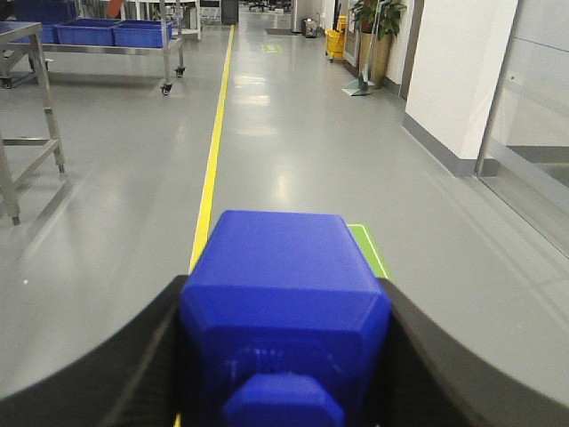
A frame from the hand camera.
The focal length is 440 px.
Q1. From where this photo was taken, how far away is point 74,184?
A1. The camera is 233.2 centimetres from point 74,184.

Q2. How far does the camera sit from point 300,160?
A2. Its depth is about 276.3 centimetres.

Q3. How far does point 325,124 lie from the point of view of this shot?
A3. Somewhere near 341.8 centimetres.

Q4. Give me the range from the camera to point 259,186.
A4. Looks like 240.5 centimetres.

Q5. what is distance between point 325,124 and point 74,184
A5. About 186.0 centimetres.

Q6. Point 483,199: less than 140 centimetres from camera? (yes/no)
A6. No.

